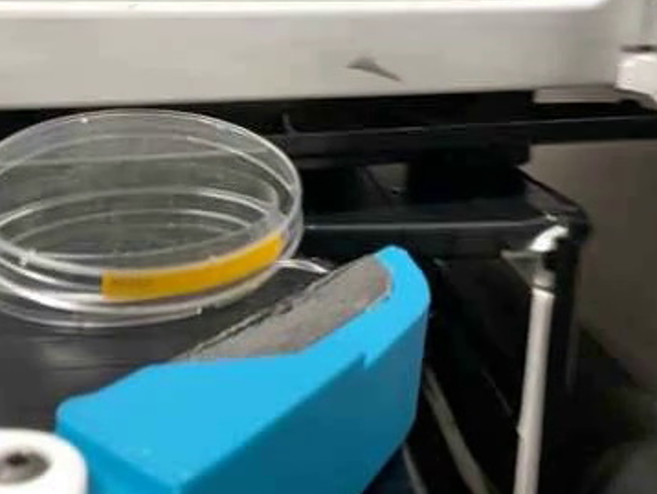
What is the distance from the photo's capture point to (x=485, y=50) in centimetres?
32.0

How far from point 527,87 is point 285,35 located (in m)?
0.104

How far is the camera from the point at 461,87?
322 millimetres

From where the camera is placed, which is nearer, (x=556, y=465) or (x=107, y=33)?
(x=107, y=33)

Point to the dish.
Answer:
(131, 219)

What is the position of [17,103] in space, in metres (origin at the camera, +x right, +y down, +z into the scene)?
(-0.106, -0.048, 0.271)

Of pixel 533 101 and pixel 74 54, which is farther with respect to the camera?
pixel 533 101

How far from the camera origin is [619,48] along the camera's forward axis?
338 millimetres

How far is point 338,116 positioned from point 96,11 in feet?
0.321

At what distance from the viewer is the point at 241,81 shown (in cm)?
29.3

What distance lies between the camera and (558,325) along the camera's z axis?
316mm

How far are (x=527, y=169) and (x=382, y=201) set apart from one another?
0.320 ft

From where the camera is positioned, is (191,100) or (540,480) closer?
(191,100)

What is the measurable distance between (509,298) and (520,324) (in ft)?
0.060

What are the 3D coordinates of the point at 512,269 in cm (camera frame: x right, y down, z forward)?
(7.9, 0.9, 36.2)

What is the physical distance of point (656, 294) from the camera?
1.376 feet

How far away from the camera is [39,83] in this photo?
27.1cm

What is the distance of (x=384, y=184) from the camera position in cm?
33.8
